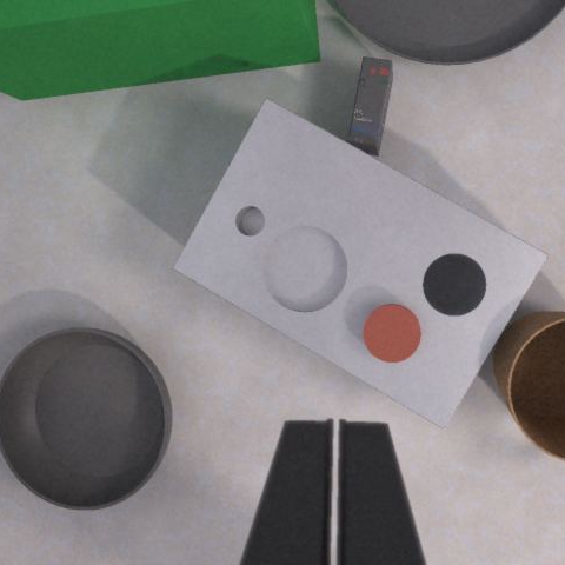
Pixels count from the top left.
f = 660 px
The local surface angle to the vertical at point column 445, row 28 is 90°.
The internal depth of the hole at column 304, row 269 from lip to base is 8 mm.
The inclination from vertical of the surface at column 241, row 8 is 0°.
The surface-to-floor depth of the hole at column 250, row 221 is 15 mm.
